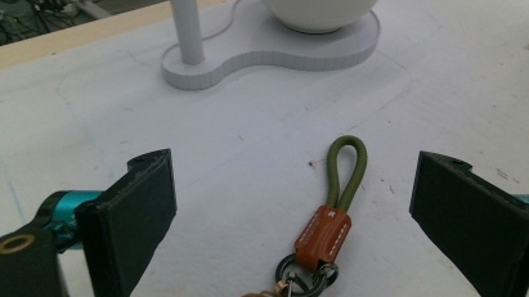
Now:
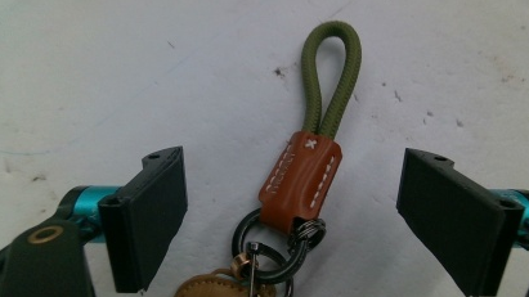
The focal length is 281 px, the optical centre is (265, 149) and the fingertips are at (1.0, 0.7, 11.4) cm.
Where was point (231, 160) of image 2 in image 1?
[275, 218]
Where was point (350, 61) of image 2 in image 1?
[360, 160]
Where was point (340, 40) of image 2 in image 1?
[353, 148]
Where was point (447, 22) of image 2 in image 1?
[428, 142]
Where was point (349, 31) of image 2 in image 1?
[359, 142]
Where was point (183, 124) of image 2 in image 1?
[244, 191]
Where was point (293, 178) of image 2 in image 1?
[319, 234]
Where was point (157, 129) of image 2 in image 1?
[227, 192]
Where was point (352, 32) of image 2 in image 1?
[361, 144]
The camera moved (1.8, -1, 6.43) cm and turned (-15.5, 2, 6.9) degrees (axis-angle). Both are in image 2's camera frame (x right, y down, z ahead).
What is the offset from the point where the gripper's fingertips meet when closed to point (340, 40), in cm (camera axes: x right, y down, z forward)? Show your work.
In image 1: (353, 148)
Lens distortion: small
With the camera's turn undone = (353, 148) rotated by (15.5, -2, -6.9) degrees = (340, 60)
Disparity in y = 60 - 40 = 20 px
Pixels from centre = 60 - 149 = -89 px
Depth = (focal length · move down - pixels from centre · move ahead) / disparity = (281 · (-1) - (-89) · 6.43) / 20 = (-281 - (-572.27)) / 20 = 291.27 / 20 = 14.6 cm
Right of the camera = (x - centre x) · depth / focal length = (340 - 265) · 14.6 / 281 = 3.9 cm
Down from the camera = (y - centre y) · depth / focal length = (40 - 149) · 14.6 / 281 = -5.7 cm
From the fingertips = (right, down, depth) - fingertips = (3.9, -5.7, 14.6) - (1.0, 0.7, 11.4) = (2.9, -6.4, 3.2) cm
Between the fingers? no
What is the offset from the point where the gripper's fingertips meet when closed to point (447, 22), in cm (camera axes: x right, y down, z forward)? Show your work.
In image 1: (428, 142)
Lens distortion: small
With the camera's turn undone = (428, 142) rotated by (15.5, -2, -6.9) degrees = (417, 44)
Disparity in x = 417 - 447 = -30 px
Pixels from centre = 417 - 265 = 152 px
Depth = (focal length · move right - pixels from centre · move ahead) / disparity = (281 · 1.8 - 152 · 6.43) / (-30) = (505.8 - 977.36) / (-30) = -471.56 / (-30) = 15.7 cm
Right of the camera ≈ 10.3 cm
Down from the camera ≈ -7.2 cm
From the fingertips = (right, down, depth) - fingertips = (10.3, -7.2, 15.7) - (1.0, 0.7, 11.4) = (9.3, -7.9, 4.3) cm
Between the fingers? no
